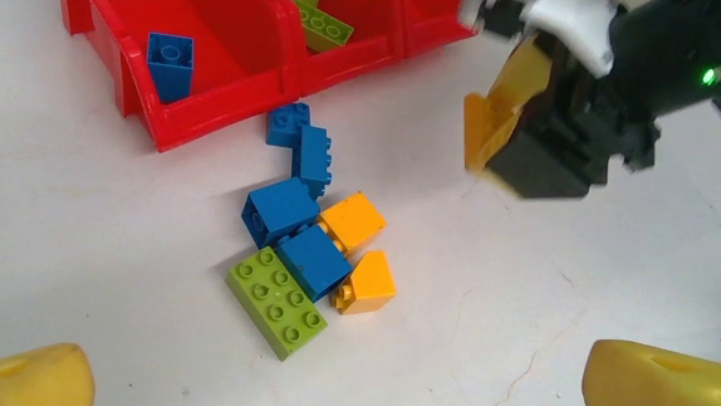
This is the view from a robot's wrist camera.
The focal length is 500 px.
If y counts upward from the bottom of the image, does min(y of the green brick located at column 284, row 316, y of the blue brick located at column 279, row 209) equal the y of the green brick located at column 284, row 316? Yes
When handing tools across in bottom-to-top image order, which of the green lego located at column 325, row 33 or the blue brick located at column 279, row 209 passes over last? The green lego
